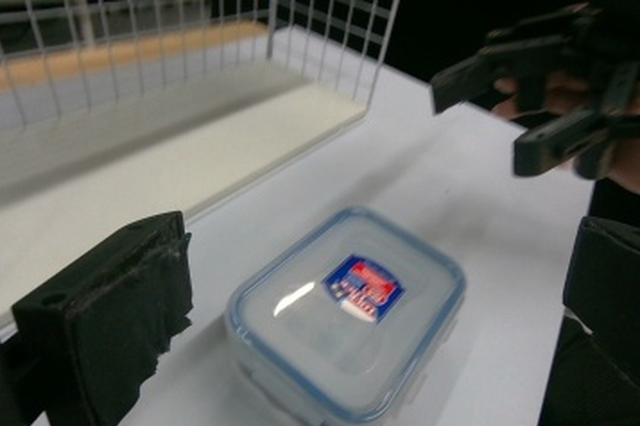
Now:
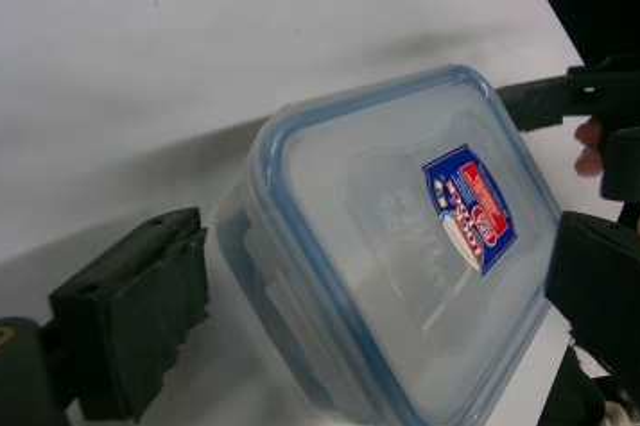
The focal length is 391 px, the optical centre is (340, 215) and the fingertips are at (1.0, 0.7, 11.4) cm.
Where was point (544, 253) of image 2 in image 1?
[435, 291]
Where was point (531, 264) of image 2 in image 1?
[423, 301]
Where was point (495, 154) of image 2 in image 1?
[378, 248]
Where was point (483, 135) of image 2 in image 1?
[366, 241]
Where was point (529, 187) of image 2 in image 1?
[416, 254]
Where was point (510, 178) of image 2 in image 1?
[394, 256]
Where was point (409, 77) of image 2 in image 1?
[306, 236]
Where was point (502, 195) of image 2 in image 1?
[388, 270]
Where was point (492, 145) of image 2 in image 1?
[374, 244]
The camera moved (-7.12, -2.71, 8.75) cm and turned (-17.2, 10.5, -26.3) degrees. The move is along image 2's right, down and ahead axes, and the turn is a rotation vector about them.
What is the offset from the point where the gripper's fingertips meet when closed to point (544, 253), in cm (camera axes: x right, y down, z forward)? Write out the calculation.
Same point in image 1: (435, 291)
Lens distortion: small
Without the rotation = (435, 291) rotated by (17.2, -10.5, 26.3) degrees = (347, 193)
Parallax in x = 347 - 544 = -197 px
Pixels from centre = 347 - 340 = 7 px
Depth = (focal length × move right - pixels from centre × move ahead) / parallax = (391 × (-7.12) - 7 × 8.75) / (-197) = (-2783.92 - 61.25) / (-197) = -2845.17 / (-197) = 14.4 cm
Right of the camera = (x - centre x) × depth / focal length = (544 - 340) × 14.4 / 391 = 7.5 cm
Down from the camera = (y - centre y) × depth / focal length = (253 - 215) × 14.4 / 391 = 1.4 cm
Offset = (right, down, depth) - fingertips = (7.5, 1.4, 14.4) - (1.0, 0.7, 11.4) = (6.5, 0.7, 3.0) cm
Between the fingers? no
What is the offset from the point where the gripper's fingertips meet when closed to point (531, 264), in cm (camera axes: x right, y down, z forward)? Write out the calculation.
Same point in image 1: (423, 301)
Lens distortion: small
Without the rotation = (423, 301) rotated by (17.2, -10.5, 26.3) degrees = (332, 196)
Parallax in x = 332 - 531 = -199 px
Pixels from centre = 332 - 340 = -8 px
Depth = (focal length × move right - pixels from centre × move ahead) / parallax = (391 × (-7.12) - (-8) × 8.75) / (-199) = (-2783.92 - (-70)) / (-199) = -2713.92 / (-199) = 13.6 cm
Right of the camera = (x - centre x) × depth / focal length = (531 - 340) × 13.6 / 391 = 6.6 cm
Down from the camera = (y - centre y) × depth / focal length = (264 - 215) × 13.6 / 391 = 1.7 cm
Offset = (right, down, depth) - fingertips = (6.6, 1.7, 13.6) - (1.0, 0.7, 11.4) = (5.6, 1.0, 2.2) cm
Between the fingers? no
